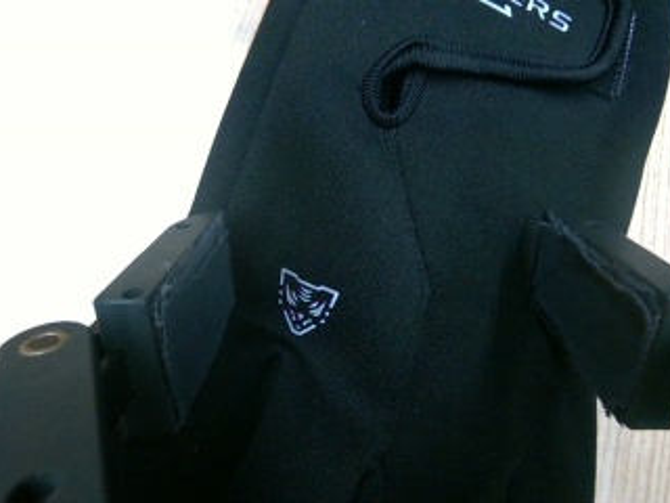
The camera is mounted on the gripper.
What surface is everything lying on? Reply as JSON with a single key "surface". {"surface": "light wood-grain surface"}
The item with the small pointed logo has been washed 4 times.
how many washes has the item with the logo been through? 4 washes
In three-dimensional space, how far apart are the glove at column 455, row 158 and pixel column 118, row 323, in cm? approx 7.0 cm
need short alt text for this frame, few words Black glove between open gripper jaws
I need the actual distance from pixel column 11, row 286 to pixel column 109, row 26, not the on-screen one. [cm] I'd say 7.2 cm.
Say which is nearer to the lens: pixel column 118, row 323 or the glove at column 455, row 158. Pixel column 118, row 323 is nearer the lens.
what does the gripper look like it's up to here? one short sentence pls The open gripper seems to be lining up to grasp a black glove.
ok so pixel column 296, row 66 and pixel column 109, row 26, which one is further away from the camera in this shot Pixel column 109, row 26, it's more distant.
